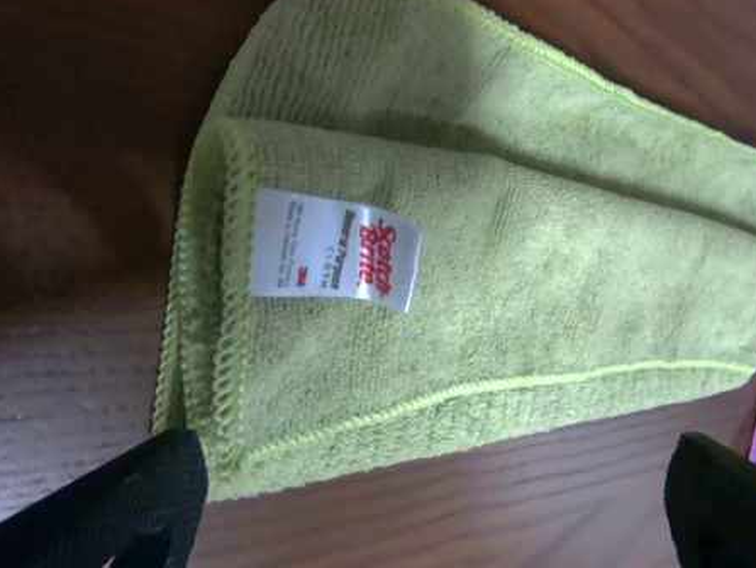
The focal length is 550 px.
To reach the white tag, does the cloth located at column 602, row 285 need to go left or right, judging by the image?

left

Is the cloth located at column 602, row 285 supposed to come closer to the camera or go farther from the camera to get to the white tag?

closer

